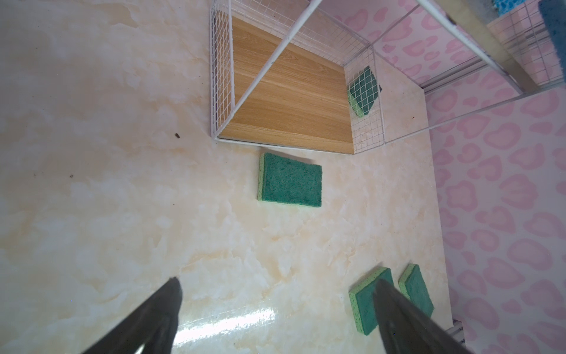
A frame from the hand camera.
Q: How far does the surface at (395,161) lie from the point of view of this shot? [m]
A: 0.532
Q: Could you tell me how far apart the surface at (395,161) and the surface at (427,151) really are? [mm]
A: 208
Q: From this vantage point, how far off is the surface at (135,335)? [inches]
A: 2.5
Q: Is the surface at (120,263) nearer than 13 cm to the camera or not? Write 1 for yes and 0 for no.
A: 0
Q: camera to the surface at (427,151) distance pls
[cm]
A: 64.6
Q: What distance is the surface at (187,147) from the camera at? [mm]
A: 260
